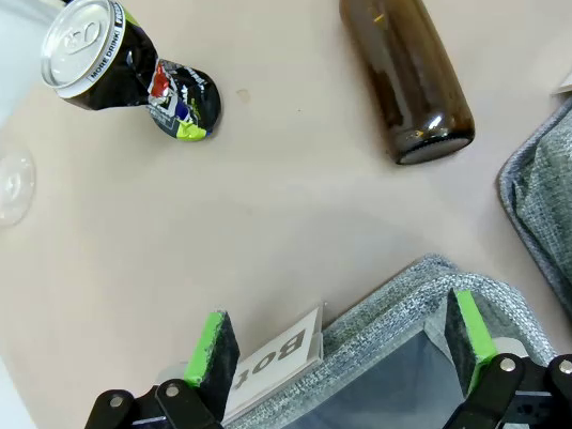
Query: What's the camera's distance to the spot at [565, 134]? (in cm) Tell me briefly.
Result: The spot at [565, 134] sits 15.9 centimeters from the camera.
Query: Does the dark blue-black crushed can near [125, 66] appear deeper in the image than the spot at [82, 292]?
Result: nope
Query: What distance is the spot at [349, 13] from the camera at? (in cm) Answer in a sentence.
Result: The spot at [349, 13] lies at roughly 22.3 centimeters from the camera.
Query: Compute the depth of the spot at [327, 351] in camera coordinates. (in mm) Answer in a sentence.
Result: From the lens, the spot at [327, 351] is about 182 millimeters away.
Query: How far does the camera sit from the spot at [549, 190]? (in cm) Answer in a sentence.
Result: From where the picture was taken, the spot at [549, 190] is about 17.7 centimeters away.
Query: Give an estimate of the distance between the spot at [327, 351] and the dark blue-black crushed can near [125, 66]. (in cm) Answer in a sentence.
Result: The distance from the spot at [327, 351] to the dark blue-black crushed can near [125, 66] is 17.2 centimeters.
